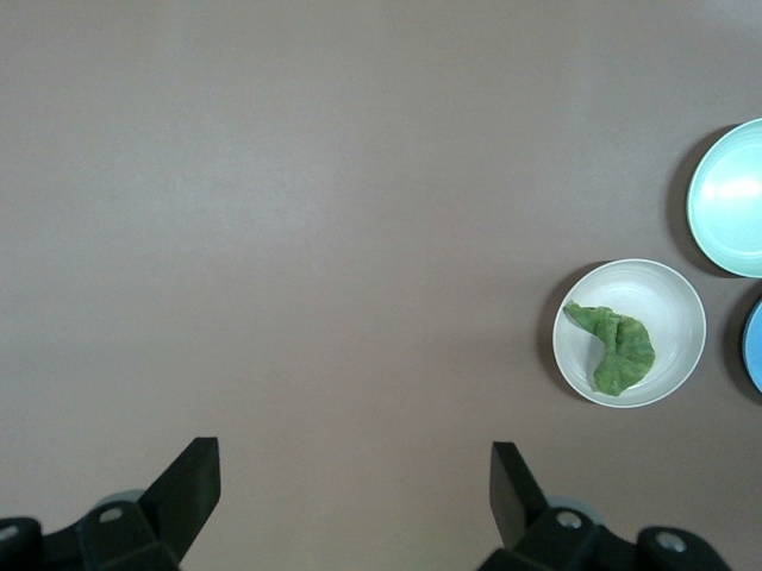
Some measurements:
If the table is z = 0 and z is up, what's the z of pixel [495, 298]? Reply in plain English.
It's 0.0 centimetres up.
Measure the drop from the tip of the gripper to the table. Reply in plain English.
I'd estimate 46.0 centimetres.
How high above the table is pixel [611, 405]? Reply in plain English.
It's 2.3 centimetres up.
